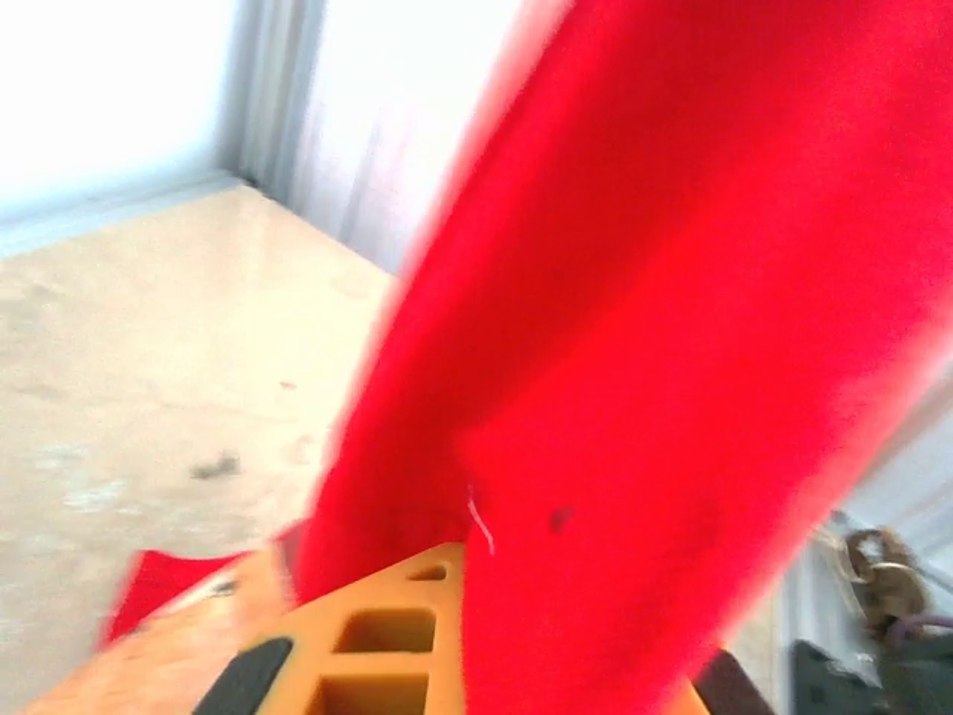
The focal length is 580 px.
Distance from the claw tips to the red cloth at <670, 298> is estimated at 54 mm.
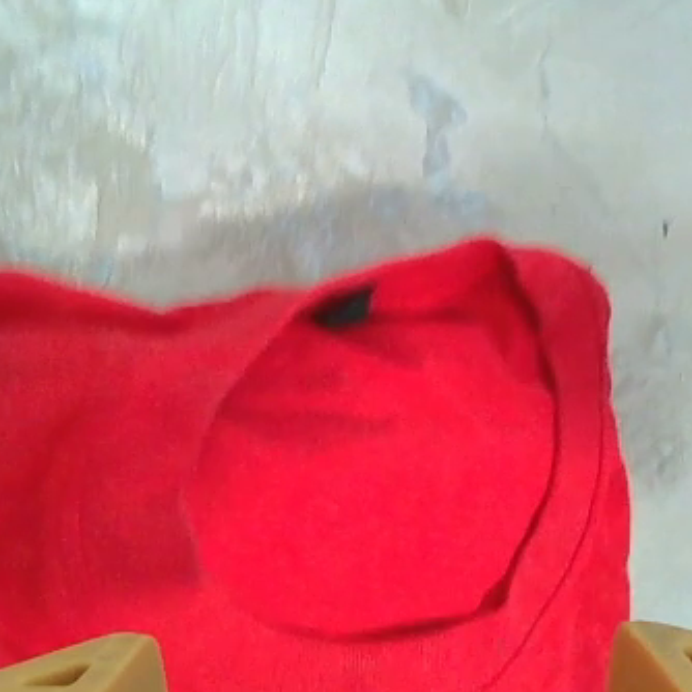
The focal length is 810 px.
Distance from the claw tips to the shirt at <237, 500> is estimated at 118 mm.
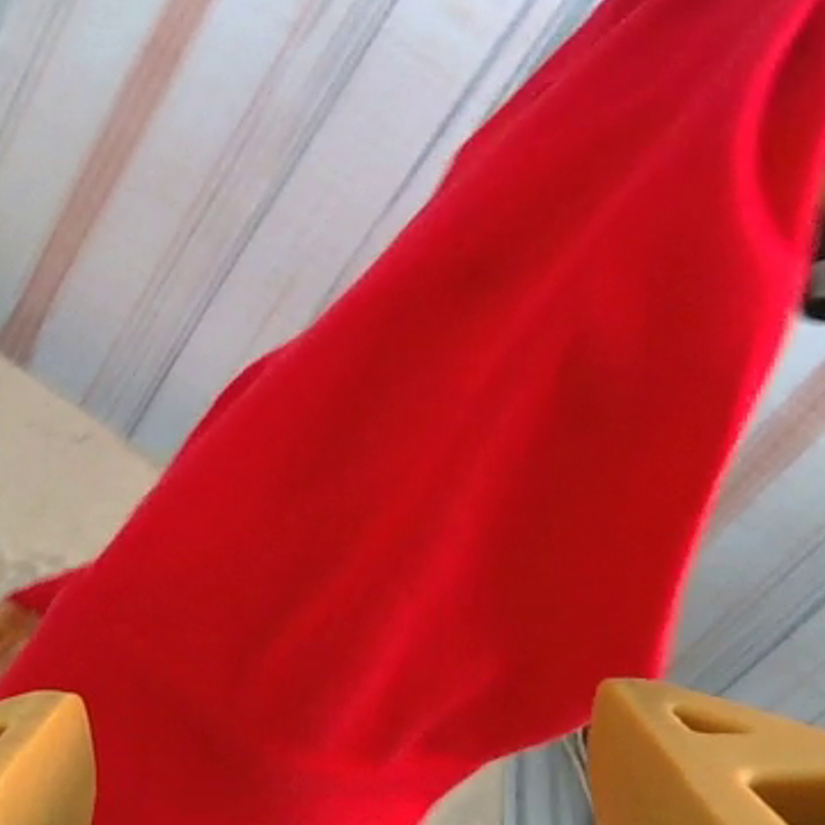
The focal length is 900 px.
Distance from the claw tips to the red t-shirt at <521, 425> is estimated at 48 mm.
